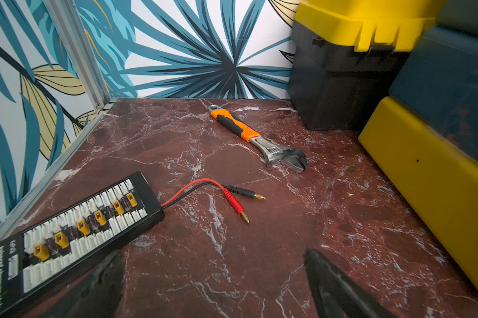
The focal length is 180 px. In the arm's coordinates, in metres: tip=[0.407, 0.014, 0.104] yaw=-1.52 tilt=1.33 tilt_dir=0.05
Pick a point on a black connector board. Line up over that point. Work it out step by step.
Black connector board: at (49, 253)
Where the gripper would land: (211, 306)
Offset right in the picture ~ -0.150 m
Offset up in the picture ~ 0.032 m
Picture right, in the arm's axes = (cos(yaw), sin(yaw)) = (cos(-1.52), sin(-1.52)) = (0.051, -0.999)
Picture up, in the arm's axes = (-sin(yaw), cos(yaw)) = (0.999, 0.051)
Move = offset right * picture right + offset up * picture up = -0.150 * (0.051, -0.999) + 0.032 * (0.999, 0.051) = (0.024, 0.151) m
New position = tip + move = (0.407, 0.014) + (0.024, 0.151) = (0.431, 0.165) m
Distance to move = sqrt(0.024**2 + 0.151**2) = 0.153 m
Already lined up (within 0.02 m)? 0.153 >= 0.02, so no
